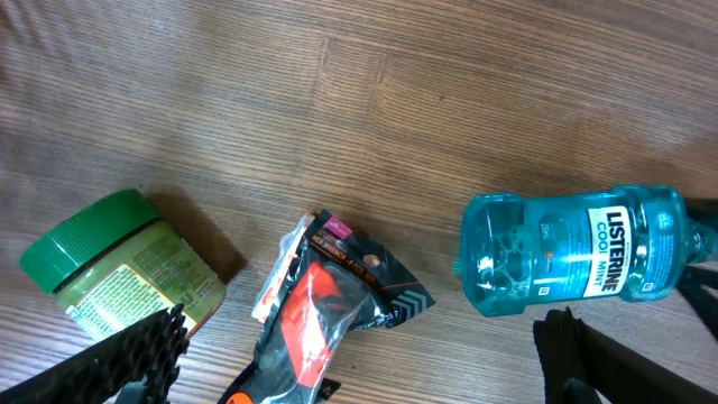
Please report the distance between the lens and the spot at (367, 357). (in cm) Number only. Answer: 26.5
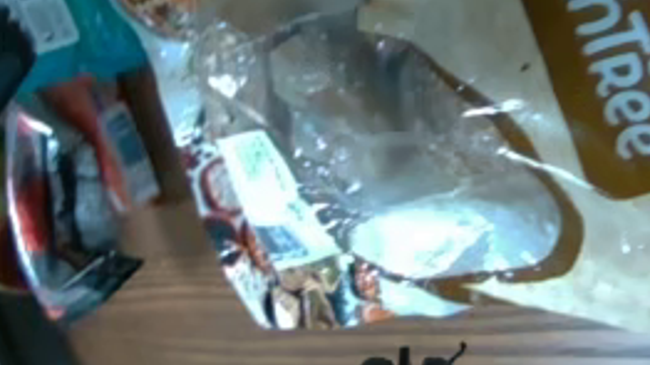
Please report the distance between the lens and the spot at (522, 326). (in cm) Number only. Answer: 24.3
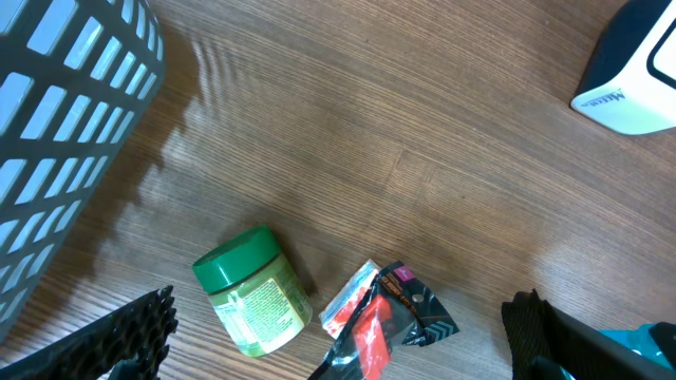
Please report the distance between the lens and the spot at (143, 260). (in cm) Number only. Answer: 29.4
